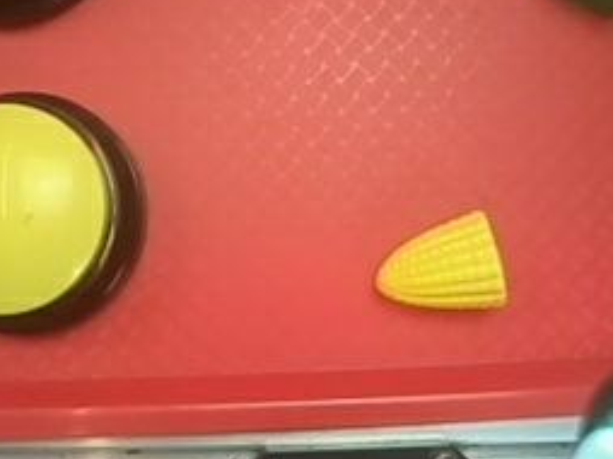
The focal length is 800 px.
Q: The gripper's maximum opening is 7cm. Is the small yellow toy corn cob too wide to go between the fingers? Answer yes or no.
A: No.
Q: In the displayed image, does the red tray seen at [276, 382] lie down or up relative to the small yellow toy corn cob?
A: Down.
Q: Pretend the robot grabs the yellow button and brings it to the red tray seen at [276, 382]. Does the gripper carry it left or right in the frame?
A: Right.
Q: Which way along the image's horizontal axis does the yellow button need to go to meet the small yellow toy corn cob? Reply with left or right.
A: Right.
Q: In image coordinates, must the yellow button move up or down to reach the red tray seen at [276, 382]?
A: Down.
